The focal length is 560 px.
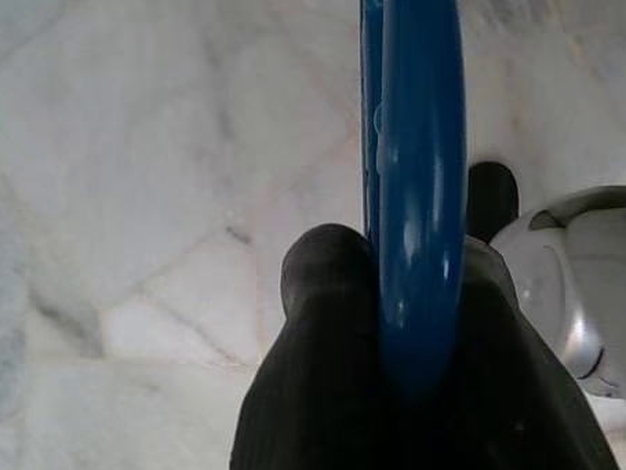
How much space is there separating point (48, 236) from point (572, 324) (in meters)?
0.618

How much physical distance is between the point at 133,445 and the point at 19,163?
36.7 centimetres

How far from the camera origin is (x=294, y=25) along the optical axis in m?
0.616

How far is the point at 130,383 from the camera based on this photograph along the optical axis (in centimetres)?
69.9

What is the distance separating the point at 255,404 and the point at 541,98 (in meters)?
0.606

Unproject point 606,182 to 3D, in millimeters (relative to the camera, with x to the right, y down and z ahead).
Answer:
(316, -57, 589)

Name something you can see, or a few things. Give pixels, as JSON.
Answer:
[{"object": "blue hanger", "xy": [418, 109]}]

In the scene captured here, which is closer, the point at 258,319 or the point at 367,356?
the point at 367,356

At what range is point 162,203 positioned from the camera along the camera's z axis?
2.179 feet

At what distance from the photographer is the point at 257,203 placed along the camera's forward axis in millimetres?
648

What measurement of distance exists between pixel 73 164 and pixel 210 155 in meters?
0.165

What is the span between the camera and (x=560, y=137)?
0.590m

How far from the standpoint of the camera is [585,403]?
0.062 m

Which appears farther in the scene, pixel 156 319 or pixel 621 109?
pixel 156 319

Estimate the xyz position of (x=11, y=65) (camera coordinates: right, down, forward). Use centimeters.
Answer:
(-34.9, -19.7, 67.1)

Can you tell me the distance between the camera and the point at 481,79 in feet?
1.951

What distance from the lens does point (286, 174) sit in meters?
0.638
